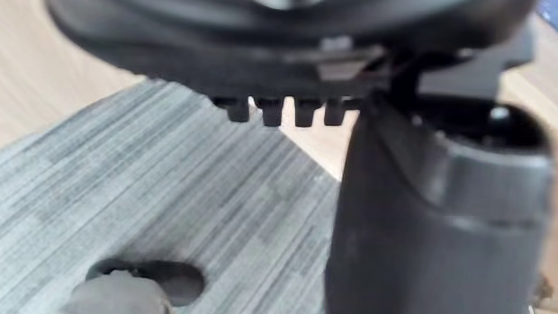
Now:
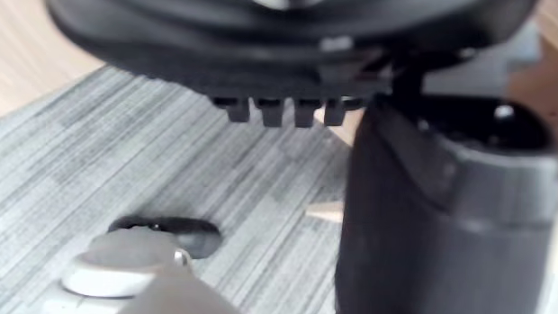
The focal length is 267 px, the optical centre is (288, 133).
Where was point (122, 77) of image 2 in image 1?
[115, 112]
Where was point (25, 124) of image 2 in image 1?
[13, 159]
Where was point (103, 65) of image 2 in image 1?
[96, 99]
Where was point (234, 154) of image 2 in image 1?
[223, 192]
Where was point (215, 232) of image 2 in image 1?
[198, 277]
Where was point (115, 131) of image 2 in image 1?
[103, 168]
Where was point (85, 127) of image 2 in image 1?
[72, 163]
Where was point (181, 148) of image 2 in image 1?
[168, 186]
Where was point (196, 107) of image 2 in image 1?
[187, 142]
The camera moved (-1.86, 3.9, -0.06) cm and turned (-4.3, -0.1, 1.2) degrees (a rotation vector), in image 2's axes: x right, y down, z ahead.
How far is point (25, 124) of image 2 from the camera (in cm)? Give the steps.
Same point in image 1: (13, 159)
Lens distortion: small
With the camera's turn undone = (13, 159) rotated by (4.3, 0.1, -1.2) degrees = (16, 145)
Parallax in y = 145 - 124 = 21 px
Pixels from centre = 145 - 133 = 12 px
Depth = (focal length * move down - pixels from centre * move ahead) / parallax = (267 * 3.9 - 12 * (-0.06)) / 21 = (1041.3 - (-0.72)) / 21 = 1042.02 / 21 = 49.6 cm
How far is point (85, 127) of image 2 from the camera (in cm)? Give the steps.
Same point in image 1: (72, 163)
Lens distortion: small
With the camera's turn undone = (72, 163) rotated by (4.3, 0.1, -1.2) degrees = (75, 147)
Parallax in y = 147 - 127 = 20 px
Pixels from centre = 147 - 133 = 14 px
Depth = (focal length * move down - pixels from centre * move ahead) / parallax = (267 * 3.9 - 14 * (-0.06)) / 20 = (1041.3 - (-0.84)) / 20 = 1042.14 / 20 = 52.1 cm
